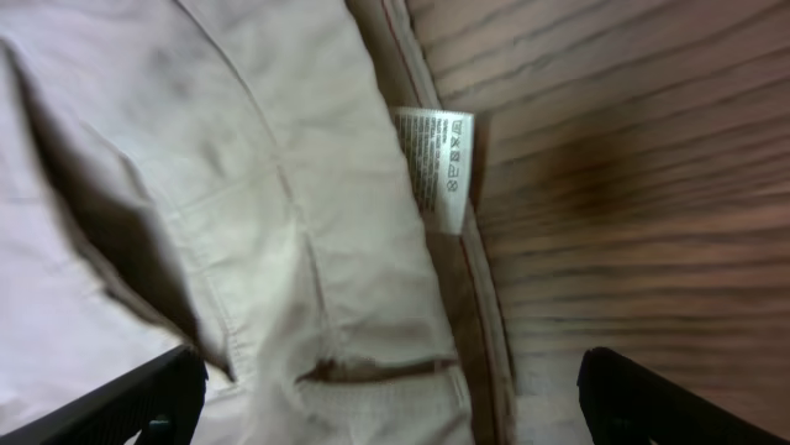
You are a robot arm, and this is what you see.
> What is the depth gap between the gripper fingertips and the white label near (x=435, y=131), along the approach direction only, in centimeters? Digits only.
6.9
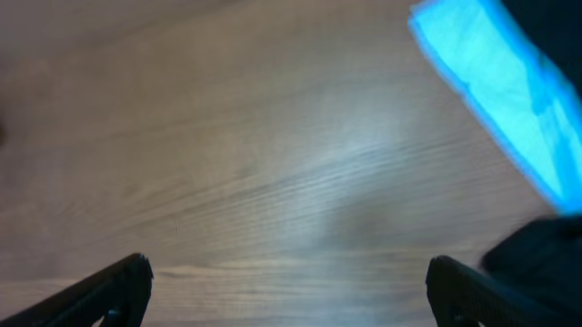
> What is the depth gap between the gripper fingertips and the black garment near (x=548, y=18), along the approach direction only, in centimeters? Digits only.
29.1
